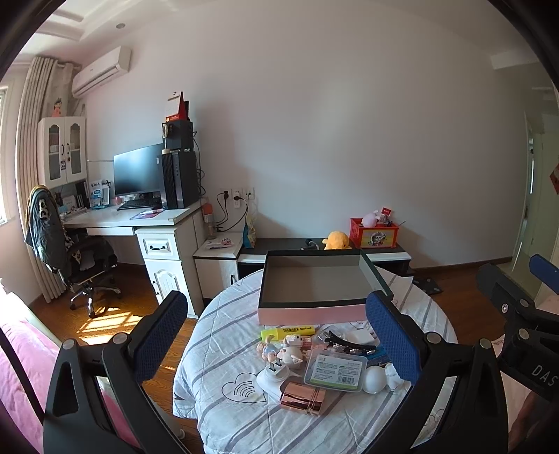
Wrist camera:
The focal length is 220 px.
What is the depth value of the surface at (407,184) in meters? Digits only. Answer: 1.45
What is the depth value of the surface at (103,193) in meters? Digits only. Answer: 1.57
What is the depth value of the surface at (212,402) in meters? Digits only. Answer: 0.23
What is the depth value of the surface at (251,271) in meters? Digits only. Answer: 1.35
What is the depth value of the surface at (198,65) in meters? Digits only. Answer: 1.24
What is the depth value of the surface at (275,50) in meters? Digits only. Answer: 1.19
